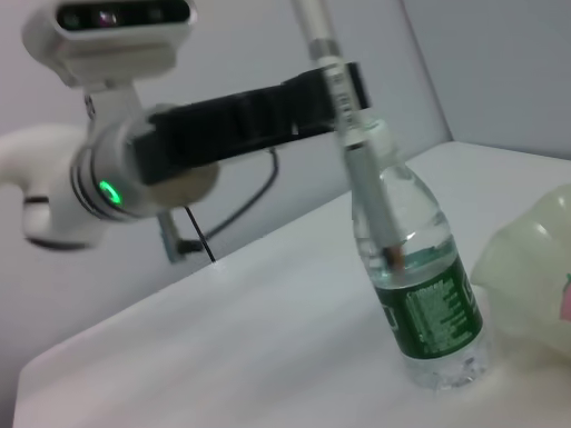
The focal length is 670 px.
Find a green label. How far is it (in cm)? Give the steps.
Location: (434, 317)
Endpoints: (391, 329), (474, 297)
Apparent span = √((474 - 391)² + (329 - 297)²) = 89 px
Physical span ≈ 5.6 cm
Depth = focal length × physical span / apparent span = 670 × 5.6 / 89 = 42.2 cm
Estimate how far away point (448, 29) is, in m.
0.803
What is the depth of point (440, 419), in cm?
41.7
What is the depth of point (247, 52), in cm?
82.2
